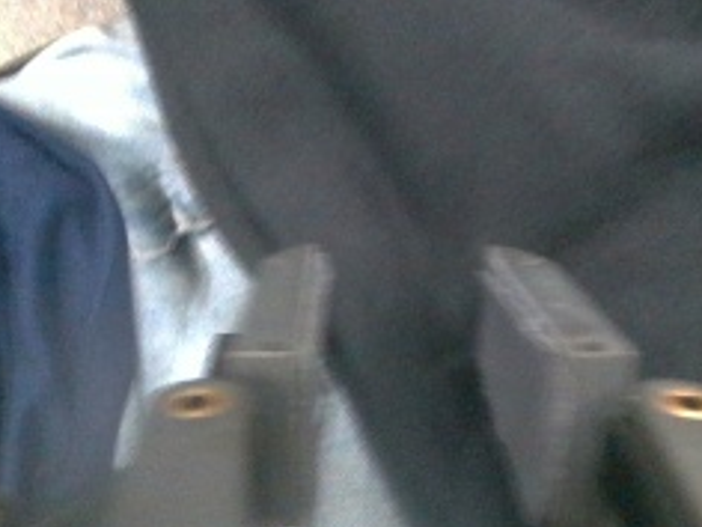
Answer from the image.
Input: Can you tell me which is farther away, the cloth seen at (x=682, y=81) or the spot at (x=459, y=477)?
Output: the cloth seen at (x=682, y=81)
Input: How far does the camera sit from the spot at (x=66, y=129)?
Output: 10.5 inches
Input: What's the range from the camera to the spot at (x=593, y=102)?
Output: 5.6 inches
Input: Can you estimate how far the cloth seen at (x=682, y=81) is from the spot at (x=649, y=69)?
Output: 0.3 inches
